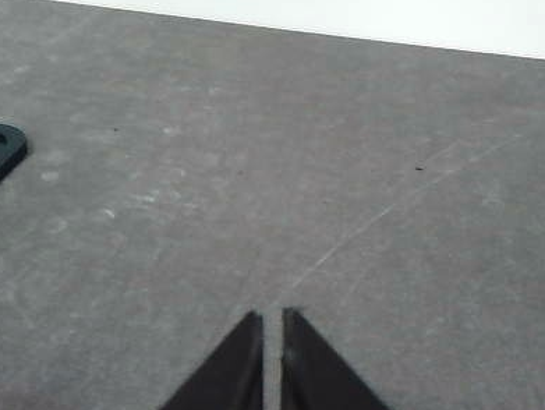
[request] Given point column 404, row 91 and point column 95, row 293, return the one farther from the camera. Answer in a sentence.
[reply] Point column 404, row 91 is deeper.
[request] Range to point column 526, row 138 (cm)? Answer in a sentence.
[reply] It's 52.1 cm away.
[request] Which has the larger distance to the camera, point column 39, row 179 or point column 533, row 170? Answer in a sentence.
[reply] Point column 533, row 170 is the farther one.
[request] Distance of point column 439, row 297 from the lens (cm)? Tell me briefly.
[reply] Estimated at 34.2 cm.
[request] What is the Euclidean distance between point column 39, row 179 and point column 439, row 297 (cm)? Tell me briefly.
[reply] ~25.5 cm
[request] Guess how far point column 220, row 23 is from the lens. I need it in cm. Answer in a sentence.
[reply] Its depth is about 71.3 cm.
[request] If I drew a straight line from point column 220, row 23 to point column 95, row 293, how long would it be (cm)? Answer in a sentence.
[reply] I get 46.9 cm.
